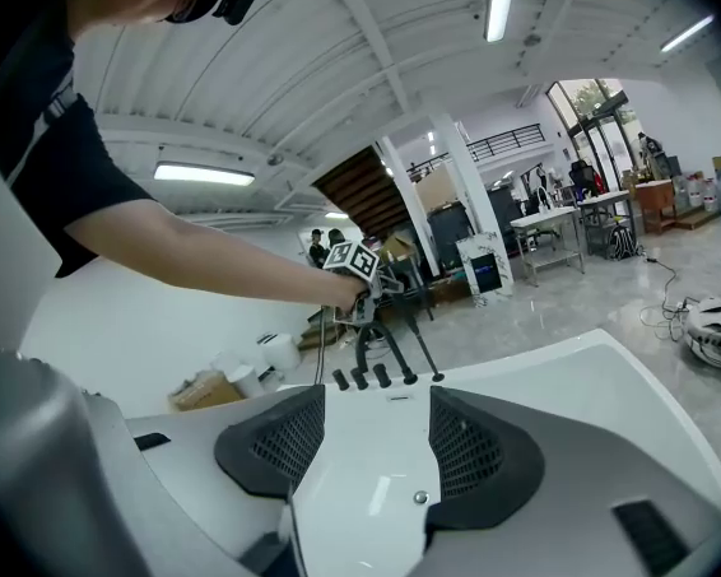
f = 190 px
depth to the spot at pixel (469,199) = 2.2 meters.
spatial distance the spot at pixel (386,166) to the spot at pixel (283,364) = 3.9 meters.
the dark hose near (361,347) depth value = 0.5 meters.
